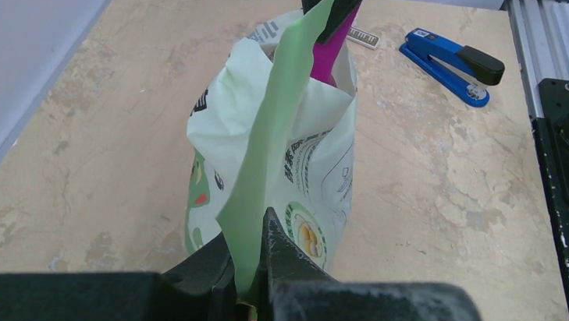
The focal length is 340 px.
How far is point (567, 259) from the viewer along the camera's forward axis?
14.90 inches

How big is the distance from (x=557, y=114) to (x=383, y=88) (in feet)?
0.780

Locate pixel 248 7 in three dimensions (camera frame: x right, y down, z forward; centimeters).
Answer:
(-6.4, -27.3, 59.2)

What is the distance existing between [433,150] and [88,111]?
0.489 meters

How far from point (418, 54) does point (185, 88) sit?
0.362m

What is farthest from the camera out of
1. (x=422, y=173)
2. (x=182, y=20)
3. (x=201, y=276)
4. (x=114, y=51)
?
(x=182, y=20)

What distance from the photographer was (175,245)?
1.264ft

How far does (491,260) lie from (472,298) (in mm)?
50

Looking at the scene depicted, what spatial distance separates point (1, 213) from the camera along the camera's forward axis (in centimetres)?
40.1

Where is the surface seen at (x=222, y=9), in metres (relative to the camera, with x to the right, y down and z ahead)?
(-0.110, -0.268, 0.589)

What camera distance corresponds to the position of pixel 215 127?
19.4 centimetres

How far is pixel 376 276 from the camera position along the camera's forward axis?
371 millimetres

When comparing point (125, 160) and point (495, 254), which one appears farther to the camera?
point (125, 160)

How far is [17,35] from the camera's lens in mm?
468

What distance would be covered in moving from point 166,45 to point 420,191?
1.465 ft

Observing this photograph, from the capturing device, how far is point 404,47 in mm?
533

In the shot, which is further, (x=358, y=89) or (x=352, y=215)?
(x=358, y=89)

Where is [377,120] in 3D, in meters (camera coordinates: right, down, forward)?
(0.130, -0.056, 0.473)

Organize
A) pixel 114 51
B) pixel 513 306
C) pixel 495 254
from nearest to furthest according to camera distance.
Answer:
1. pixel 513 306
2. pixel 495 254
3. pixel 114 51

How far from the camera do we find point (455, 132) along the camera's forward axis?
1.523ft

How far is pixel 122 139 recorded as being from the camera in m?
0.456

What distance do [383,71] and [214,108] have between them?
39.1cm

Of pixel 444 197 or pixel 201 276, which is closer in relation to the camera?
pixel 201 276
